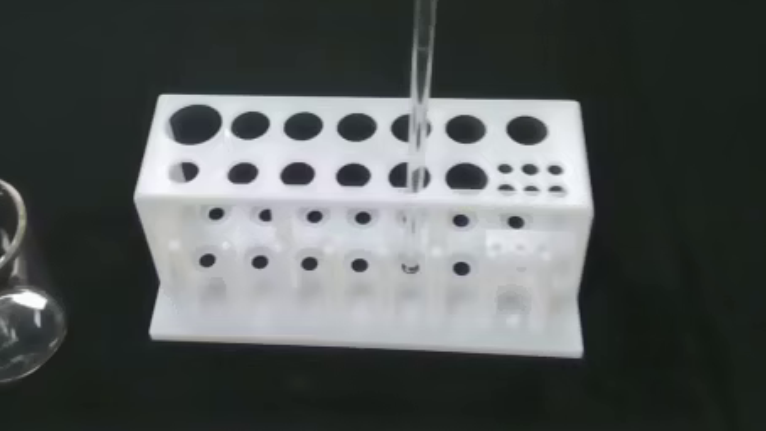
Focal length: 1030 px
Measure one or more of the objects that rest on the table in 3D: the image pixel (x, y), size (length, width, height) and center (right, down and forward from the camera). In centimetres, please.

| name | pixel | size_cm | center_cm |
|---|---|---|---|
| white test tube rack | [274, 220] | [22.5, 9.6, 9.1] | [-1.0, 0.4, 55.8] |

